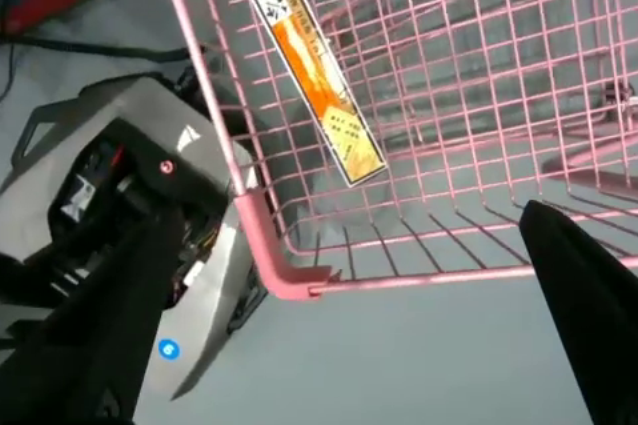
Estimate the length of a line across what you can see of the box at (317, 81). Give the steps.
Actual size ≈ 3.9 cm
Edges: (299, 90), (340, 70)
Apparent size = sqrt((340 - 299)^2 + (90 - 70)^2) = 46 px
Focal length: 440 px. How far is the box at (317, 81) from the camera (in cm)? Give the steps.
Depth = focal length * actual size / apparent size = 440 * 3.9 / 46 = 37.3 cm
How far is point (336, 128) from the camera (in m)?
0.379
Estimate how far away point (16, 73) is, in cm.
114.3
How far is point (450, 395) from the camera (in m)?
1.161
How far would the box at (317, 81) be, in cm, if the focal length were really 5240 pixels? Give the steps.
Depth = focal length * actual size / apparent size = 5240 * 3.9 / 46 = 444.3 cm
